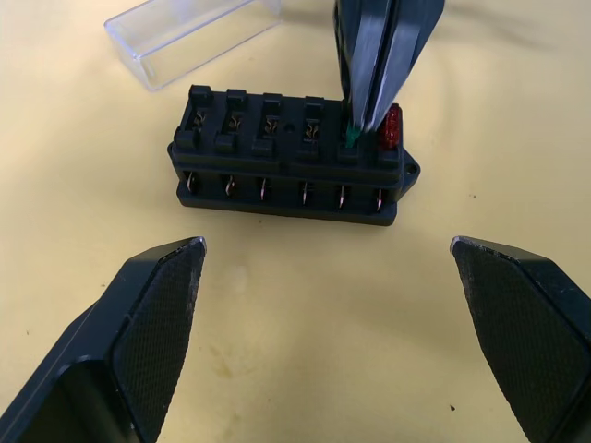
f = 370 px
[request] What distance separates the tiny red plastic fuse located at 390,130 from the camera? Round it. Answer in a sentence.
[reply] The camera sees the tiny red plastic fuse located at 390,130 at a depth of 13 centimetres.
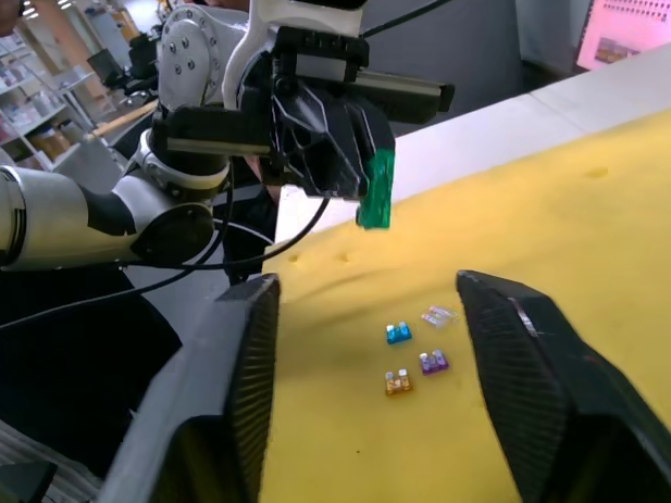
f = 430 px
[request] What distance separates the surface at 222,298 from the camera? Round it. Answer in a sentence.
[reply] The camera sees the surface at 222,298 at a depth of 8 centimetres.
